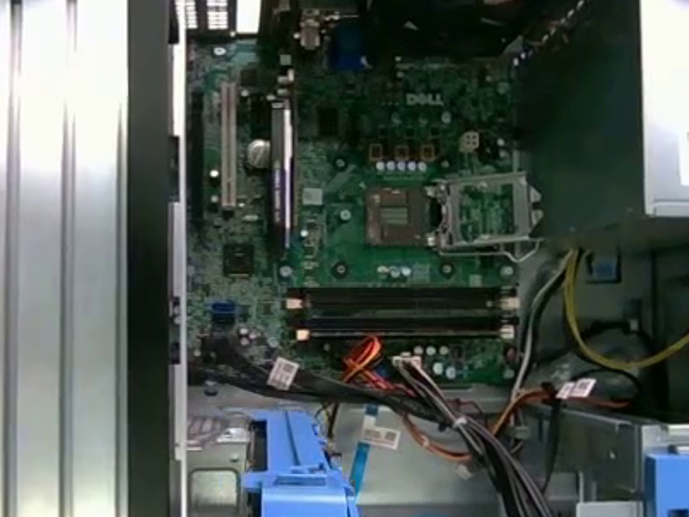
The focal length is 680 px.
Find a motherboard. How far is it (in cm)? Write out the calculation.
Pixel: (365, 202)
Endpoints: (346, 354), (369, 69)
Size in pixels = sqrt((369 - 346)**2 + (354 - 69)**2) = 286 px
Real size ~ 20.2 cm
Depth = focal length * real size / size in pixels = 680 * 20.2 / 286 = 48.0 cm
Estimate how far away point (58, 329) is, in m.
0.481
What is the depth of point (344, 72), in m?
0.478
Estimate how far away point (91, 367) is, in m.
0.480
